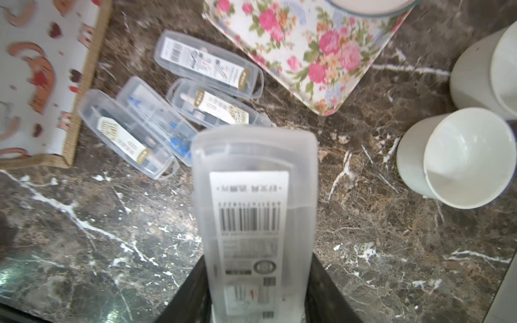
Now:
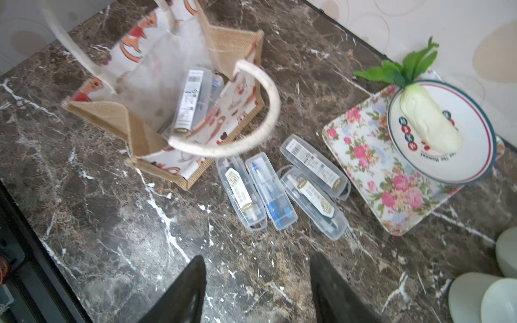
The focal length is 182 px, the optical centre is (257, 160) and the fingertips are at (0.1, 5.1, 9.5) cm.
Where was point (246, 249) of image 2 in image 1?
[169, 200]
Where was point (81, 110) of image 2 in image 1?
out of view
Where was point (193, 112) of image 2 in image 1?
out of view
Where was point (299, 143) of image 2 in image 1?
[177, 41]
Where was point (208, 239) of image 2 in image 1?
[123, 208]
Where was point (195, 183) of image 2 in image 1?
[76, 155]
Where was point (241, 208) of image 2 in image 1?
[136, 160]
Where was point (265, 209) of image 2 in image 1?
[168, 148]
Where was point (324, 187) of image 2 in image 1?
[230, 91]
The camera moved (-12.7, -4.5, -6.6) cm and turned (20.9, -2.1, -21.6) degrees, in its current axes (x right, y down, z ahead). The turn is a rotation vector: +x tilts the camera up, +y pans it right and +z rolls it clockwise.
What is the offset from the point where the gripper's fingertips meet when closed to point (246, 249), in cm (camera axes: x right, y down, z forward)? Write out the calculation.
In image 1: (169, 200)
Lens distortion: small
With the camera's turn undone = (169, 200) rotated by (-20.9, 2.1, 21.6) degrees = (144, 235)
Disparity in x = 144 − 246 = -102 px
Pixels from centre = 144 − 257 = -113 px
Depth = (focal length × move right − pixels from centre × move ahead) ÷ disparity = (182 × (-12.7) − (-113) × (-6.6)) ÷ (-102) = (-2311.4 − 745.8) ÷ (-102) = -3057.2 ÷ (-102) = 30.0 cm
Right of the camera ≈ -1.7 cm
Down from the camera ≈ 13.8 cm
From the fingertips = (right, down, depth) − fingertips = (-1.7, 13.8, 30.0) − (0.1, 5.1, 9.5) = (-1.8, 8.7, 20.5) cm
Would closing now pinch that exact spot? no
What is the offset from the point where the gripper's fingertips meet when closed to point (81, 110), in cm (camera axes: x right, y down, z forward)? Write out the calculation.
In image 1: out of view, so can't triangulate
Estimated depth ≈ 21.3 cm
Right of the camera ≈ -20.8 cm
Down from the camera ≈ -5.5 cm
From the fingertips = (right, down, depth) − fingertips = (-20.8, -5.5, 21.3) − (0.1, 5.1, 9.5) = (-20.9, -10.6, 11.8) cm
Would closing now pinch that exact spot? no
